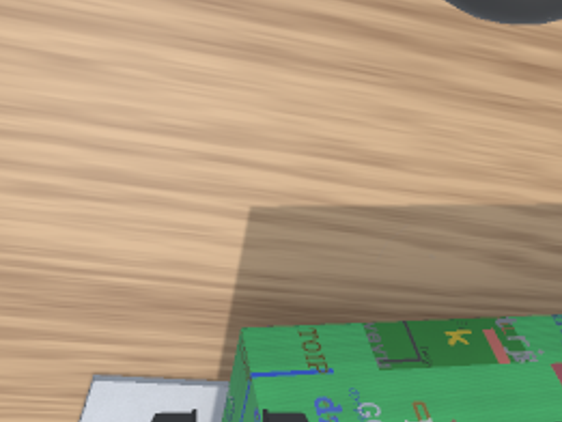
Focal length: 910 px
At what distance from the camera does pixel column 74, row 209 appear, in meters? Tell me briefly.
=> From the lens, pixel column 74, row 209 is about 0.258m away.
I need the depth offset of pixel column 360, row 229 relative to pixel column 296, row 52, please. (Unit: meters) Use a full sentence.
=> The camera's distance to pixel column 360, row 229 is greater than its distance to pixel column 296, row 52 by 0.049m.
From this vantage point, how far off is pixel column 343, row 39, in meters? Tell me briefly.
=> The scene depth at pixel column 343, row 39 is 0.238m.
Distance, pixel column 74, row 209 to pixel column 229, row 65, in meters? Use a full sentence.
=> distance from pixel column 74, row 209 to pixel column 229, row 65 is roughly 0.063m
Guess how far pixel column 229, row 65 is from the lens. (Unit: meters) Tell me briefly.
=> Pixel column 229, row 65 lies at roughly 0.236m from the camera.
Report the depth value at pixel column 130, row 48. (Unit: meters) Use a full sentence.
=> The photo places pixel column 130, row 48 at a depth of 0.226m.
